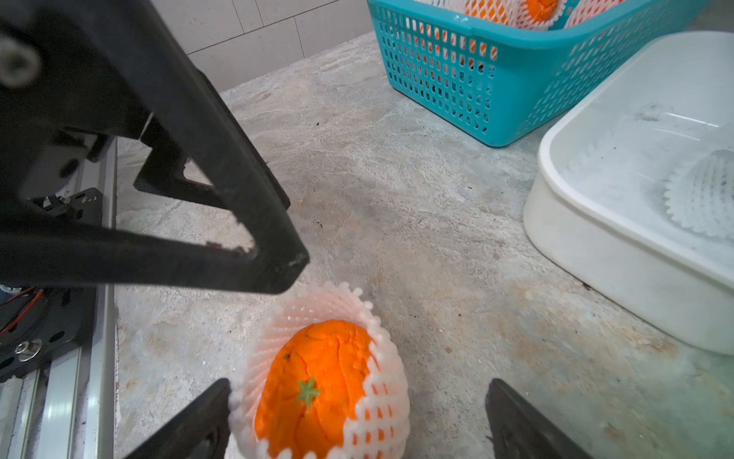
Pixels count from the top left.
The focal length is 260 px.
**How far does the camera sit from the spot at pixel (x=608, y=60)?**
The range from the camera to the spot at pixel (x=608, y=60) is 22.7 cm.

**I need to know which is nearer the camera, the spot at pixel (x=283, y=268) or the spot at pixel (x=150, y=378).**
The nearer to the camera, of the spot at pixel (x=283, y=268) and the spot at pixel (x=150, y=378), is the spot at pixel (x=283, y=268).

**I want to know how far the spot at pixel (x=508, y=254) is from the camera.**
The camera is separated from the spot at pixel (x=508, y=254) by 20.4 cm.

